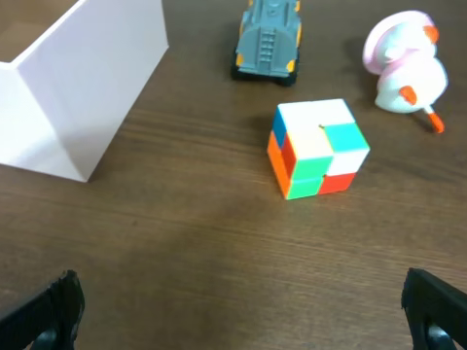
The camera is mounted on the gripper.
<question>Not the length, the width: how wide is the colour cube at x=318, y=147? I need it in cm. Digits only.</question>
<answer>7.0</answer>
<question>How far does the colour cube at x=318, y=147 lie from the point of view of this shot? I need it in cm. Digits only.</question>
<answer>20.2</answer>
